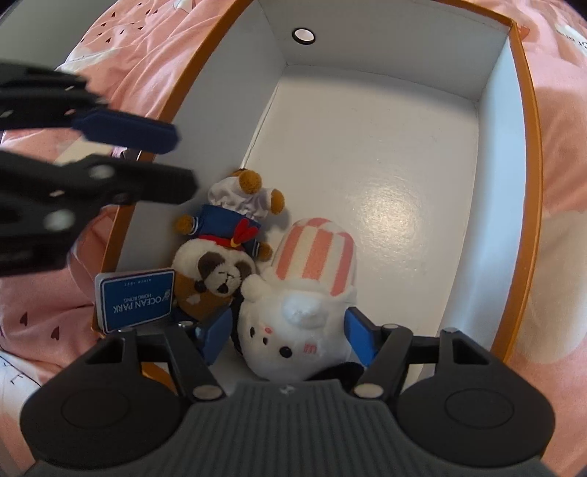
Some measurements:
Question: Would you say the pink-striped hat at (319, 254) is behind the blue sailor outfit at (215, 223), depth-wise, from the camera's view?
Answer: No.

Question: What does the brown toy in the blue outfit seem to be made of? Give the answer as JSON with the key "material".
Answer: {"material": "plush fabric"}

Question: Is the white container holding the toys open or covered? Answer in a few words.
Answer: Open at the top

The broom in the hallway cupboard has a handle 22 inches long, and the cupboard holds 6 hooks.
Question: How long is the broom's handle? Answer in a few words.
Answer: 22 inches

Question: Is the blue Ocean Park tag at (138, 299) more remote from the camera than pixel (444, 360)?
Answer: Yes.

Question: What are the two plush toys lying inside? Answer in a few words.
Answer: A white box or drawer with brown edges

